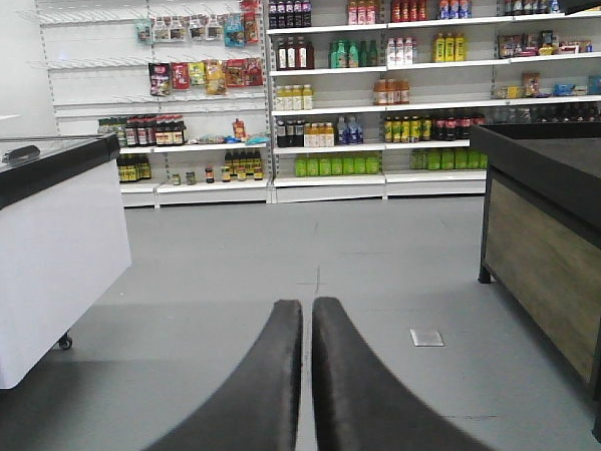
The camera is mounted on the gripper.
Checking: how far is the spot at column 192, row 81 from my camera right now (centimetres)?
399.1 cm

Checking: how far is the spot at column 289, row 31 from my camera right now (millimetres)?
3625 mm

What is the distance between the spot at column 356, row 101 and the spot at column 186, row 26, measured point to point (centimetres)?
146.8 cm

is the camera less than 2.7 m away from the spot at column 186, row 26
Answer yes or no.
No

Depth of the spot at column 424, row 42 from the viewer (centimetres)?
383.5 cm

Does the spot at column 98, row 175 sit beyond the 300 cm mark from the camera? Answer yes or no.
No

